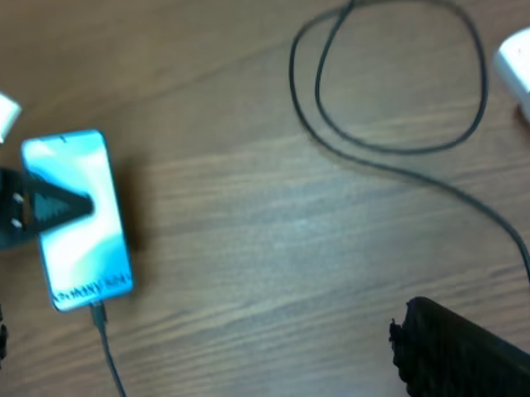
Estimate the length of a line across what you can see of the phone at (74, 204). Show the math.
Physical size ≈ 15.6 cm
Edge pixels: (60, 134), (94, 302)
Size in the image = √((94 - 60)² + (302 - 134)²) = 171 px
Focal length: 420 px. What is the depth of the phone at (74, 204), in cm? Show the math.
Depth = focal length · physical size / size in the image = 420 · 15.6 / 171 = 38.3 cm
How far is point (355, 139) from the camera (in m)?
0.435
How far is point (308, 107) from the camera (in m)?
0.456
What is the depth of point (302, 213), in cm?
43.2
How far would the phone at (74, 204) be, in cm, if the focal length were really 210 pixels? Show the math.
Depth = focal length · physical size / size in the image = 210 · 15.6 / 171 = 19.2 cm
